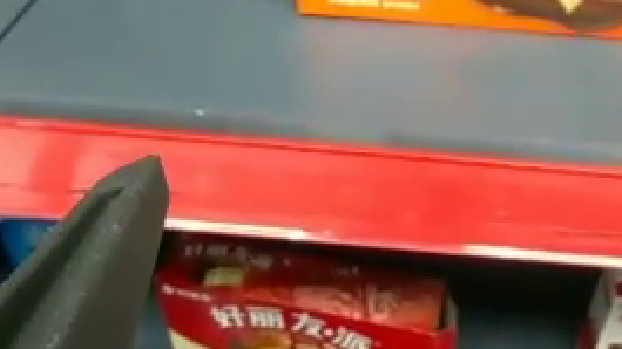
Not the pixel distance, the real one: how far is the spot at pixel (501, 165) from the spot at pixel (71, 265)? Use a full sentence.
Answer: The distance separating the spot at pixel (501, 165) and the spot at pixel (71, 265) is roughly 8.8 inches.
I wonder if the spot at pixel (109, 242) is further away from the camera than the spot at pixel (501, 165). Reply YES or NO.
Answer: NO
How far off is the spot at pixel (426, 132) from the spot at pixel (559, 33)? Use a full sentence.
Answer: The spot at pixel (559, 33) and the spot at pixel (426, 132) sit about 4.1 inches from each other.
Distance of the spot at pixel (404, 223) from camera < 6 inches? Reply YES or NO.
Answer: NO
